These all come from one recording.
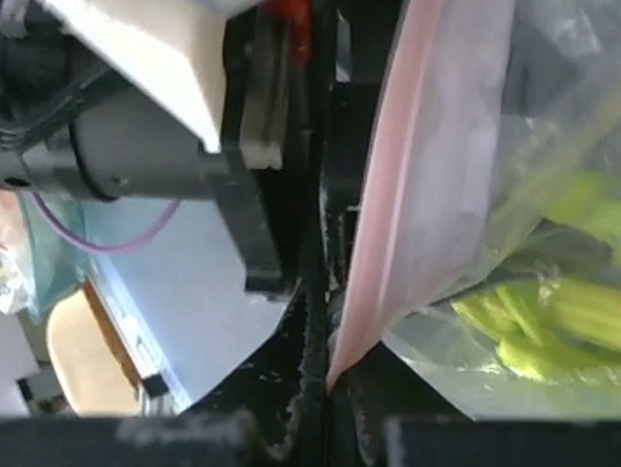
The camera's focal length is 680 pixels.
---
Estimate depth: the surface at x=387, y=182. 11.1 cm
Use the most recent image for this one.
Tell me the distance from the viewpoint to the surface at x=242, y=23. 12.3 cm
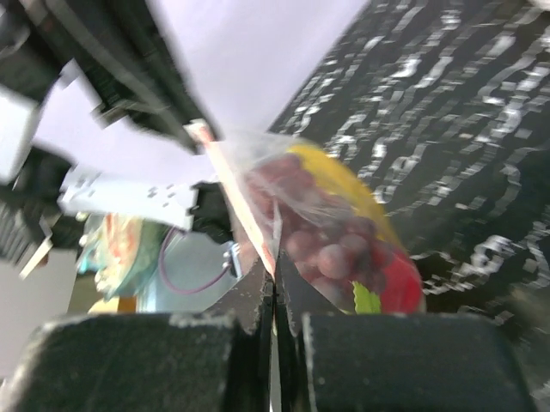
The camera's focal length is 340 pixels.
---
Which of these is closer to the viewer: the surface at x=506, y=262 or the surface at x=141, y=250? the surface at x=506, y=262
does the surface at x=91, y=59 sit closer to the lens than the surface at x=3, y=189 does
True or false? true
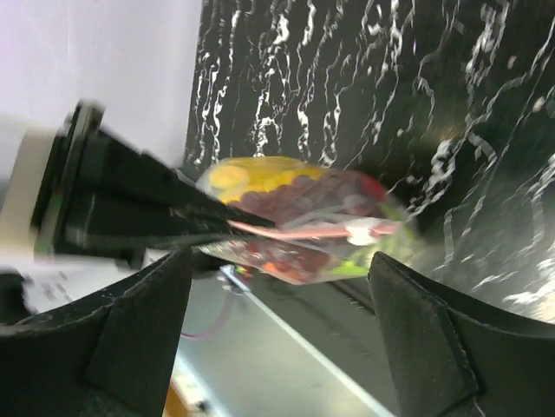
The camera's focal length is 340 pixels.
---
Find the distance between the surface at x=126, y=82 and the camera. 67.7 cm
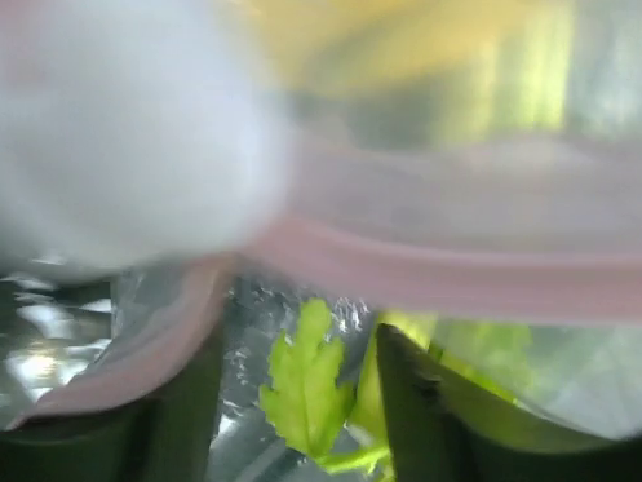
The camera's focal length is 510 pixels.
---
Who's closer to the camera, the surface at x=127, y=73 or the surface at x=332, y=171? the surface at x=127, y=73
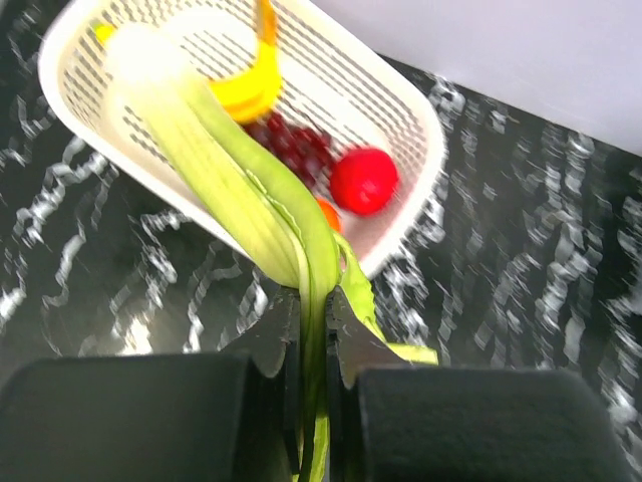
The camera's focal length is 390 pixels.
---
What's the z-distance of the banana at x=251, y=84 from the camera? 39.5 cm
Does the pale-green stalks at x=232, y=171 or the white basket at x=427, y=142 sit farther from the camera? the white basket
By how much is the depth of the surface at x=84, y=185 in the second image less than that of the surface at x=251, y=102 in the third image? 8.3 cm
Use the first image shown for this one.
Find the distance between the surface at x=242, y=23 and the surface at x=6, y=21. 5.6 cm
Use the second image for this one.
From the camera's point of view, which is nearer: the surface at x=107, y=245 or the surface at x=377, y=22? the surface at x=377, y=22
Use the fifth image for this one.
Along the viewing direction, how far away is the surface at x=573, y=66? 44.6 cm
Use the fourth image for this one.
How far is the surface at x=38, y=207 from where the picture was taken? 15.3 cm
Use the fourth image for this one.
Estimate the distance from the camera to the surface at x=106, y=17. 15.0 cm
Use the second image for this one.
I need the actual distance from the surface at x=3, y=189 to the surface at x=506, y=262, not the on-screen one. 61.2 cm
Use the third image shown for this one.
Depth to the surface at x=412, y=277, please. 10.9 cm
